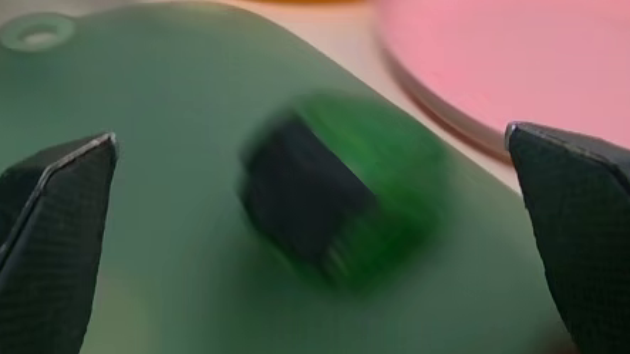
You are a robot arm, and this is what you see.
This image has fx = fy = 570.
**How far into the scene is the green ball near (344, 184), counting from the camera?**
Around 0.146 m.

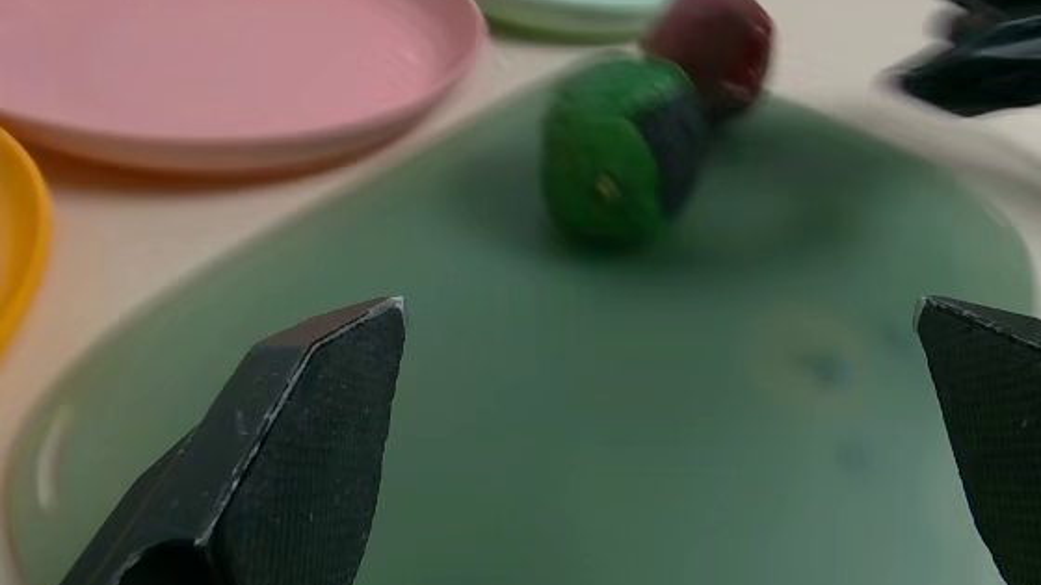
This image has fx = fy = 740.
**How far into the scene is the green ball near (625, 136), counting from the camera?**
Around 0.211 m.

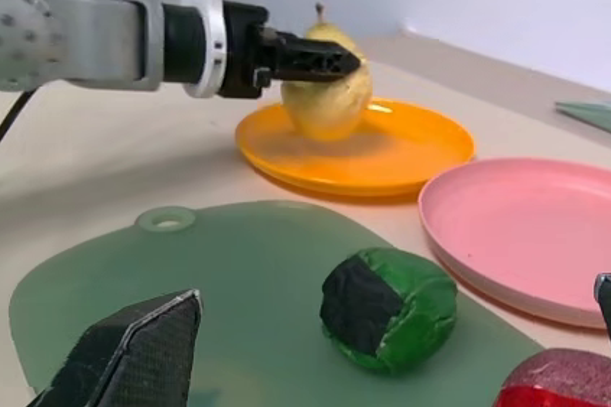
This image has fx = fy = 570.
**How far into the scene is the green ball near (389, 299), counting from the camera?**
Around 0.235 m.

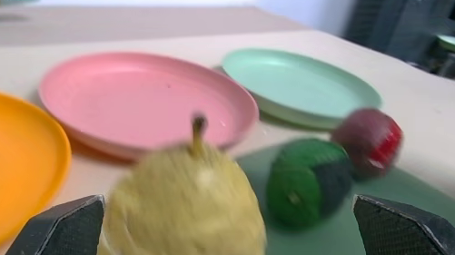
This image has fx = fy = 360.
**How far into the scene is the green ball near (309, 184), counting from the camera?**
Around 0.213 m.

